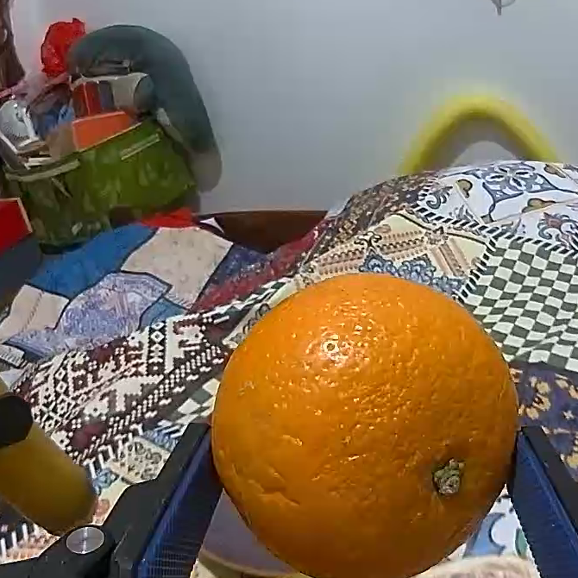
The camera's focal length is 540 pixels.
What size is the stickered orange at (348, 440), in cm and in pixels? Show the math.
Physical size: about 6.0 cm
Edge pixels: (245, 524), (485, 332)
Size in pixels = sqrt((485 - 245)^2 + (524 - 332)^2) = 307 px
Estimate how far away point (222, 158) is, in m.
1.71
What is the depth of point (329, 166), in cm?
159.1
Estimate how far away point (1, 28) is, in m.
1.48
